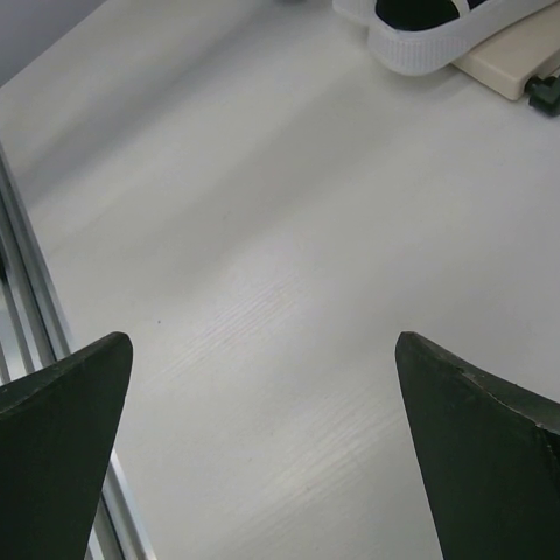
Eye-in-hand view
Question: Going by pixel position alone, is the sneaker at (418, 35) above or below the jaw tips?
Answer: above

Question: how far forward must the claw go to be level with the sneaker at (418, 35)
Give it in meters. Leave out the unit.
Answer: 0.301

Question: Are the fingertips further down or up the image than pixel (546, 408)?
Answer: up

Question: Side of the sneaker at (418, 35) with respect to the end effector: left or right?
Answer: right

